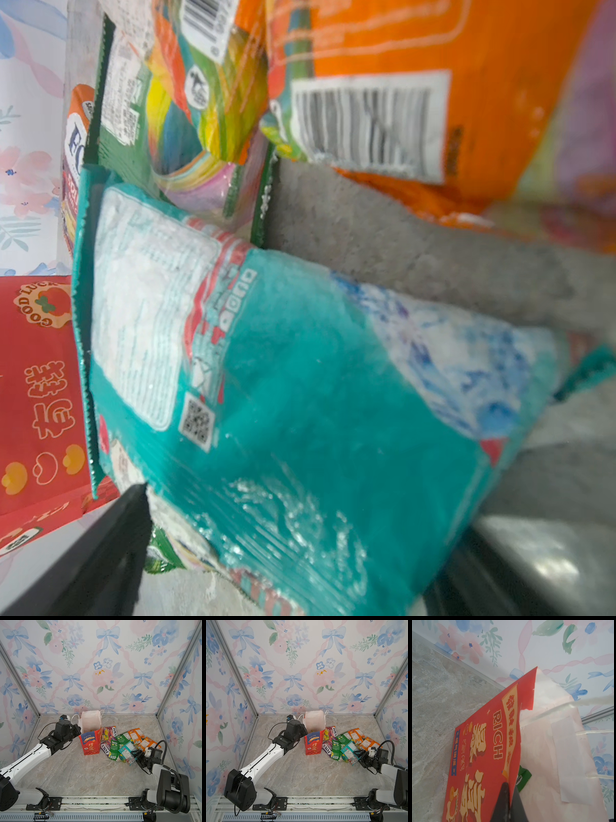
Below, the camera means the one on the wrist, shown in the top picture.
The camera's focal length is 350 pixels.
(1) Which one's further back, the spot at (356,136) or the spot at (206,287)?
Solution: the spot at (206,287)
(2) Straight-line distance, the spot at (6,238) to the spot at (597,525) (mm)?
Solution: around 819mm
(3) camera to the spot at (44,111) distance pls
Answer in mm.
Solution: around 442mm
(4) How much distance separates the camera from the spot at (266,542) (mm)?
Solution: around 74mm
